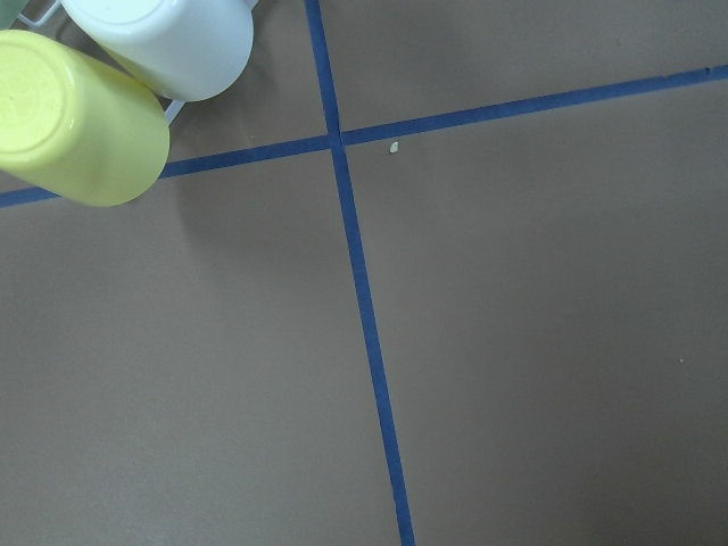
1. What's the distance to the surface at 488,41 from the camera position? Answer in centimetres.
36.9 cm
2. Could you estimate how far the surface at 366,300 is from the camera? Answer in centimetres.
38.0 cm
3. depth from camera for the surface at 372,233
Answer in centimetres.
37.7 cm
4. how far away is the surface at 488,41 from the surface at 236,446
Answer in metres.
0.340 m
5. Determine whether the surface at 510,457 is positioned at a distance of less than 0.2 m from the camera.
nope
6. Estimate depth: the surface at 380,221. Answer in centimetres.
37.7 cm
